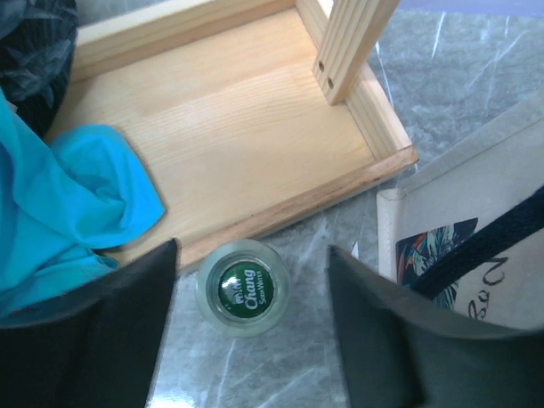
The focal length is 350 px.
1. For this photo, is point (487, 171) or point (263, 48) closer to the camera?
Point (487, 171).
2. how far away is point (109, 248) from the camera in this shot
318 mm.
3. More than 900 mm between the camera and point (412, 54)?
No.
